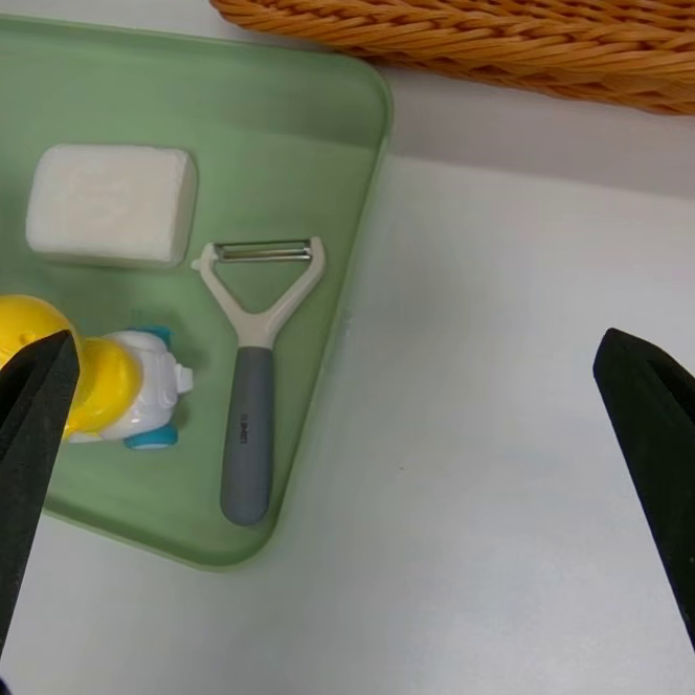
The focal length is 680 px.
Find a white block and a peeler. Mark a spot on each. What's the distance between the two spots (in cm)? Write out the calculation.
White block: pixel (114, 192), depth ≈ 34.8 cm
Peeler: pixel (249, 441), depth ≈ 32.2 cm
Offset across the image ≈ 14.4 cm
Depth offset = 34.8 - 32.2 = 2.6 cm
Distance = √(offset across the image² + depth offset²) = √(14.4² + 2.6²) = 14.6 cm
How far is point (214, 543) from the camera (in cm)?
33.9
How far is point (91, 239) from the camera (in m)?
0.348
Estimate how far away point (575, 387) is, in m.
0.310
